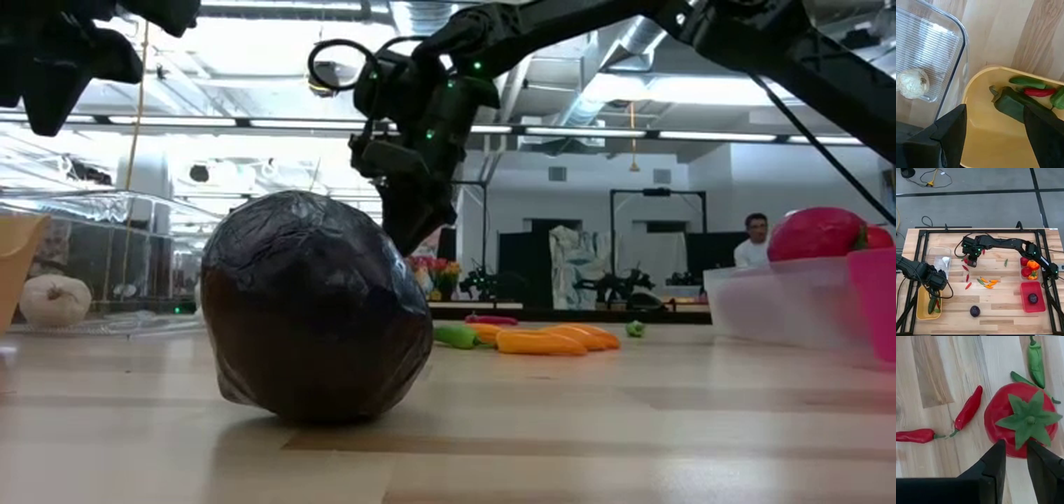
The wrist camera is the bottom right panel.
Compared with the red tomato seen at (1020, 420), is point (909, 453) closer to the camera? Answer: No
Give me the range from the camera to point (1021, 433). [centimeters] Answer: It's 10.8 centimeters away.
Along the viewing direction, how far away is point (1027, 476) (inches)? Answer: 6.6 inches or so.
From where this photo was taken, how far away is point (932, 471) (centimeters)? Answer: Close to 19.4 centimeters.
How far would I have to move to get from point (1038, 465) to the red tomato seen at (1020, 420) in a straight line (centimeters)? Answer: ~4.2 centimeters
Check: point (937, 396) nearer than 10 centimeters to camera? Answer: No
